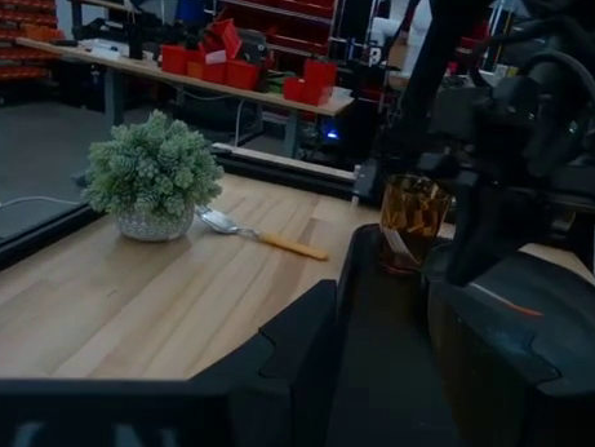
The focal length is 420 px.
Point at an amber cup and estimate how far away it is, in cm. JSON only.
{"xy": [416, 199], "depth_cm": 51.0}
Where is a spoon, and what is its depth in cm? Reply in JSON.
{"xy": [212, 216], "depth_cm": 57.4}
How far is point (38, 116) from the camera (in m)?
3.87
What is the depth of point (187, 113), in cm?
336.3
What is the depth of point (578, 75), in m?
0.27
